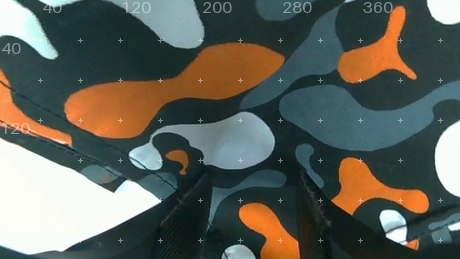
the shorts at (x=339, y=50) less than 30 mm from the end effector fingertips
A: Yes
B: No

B

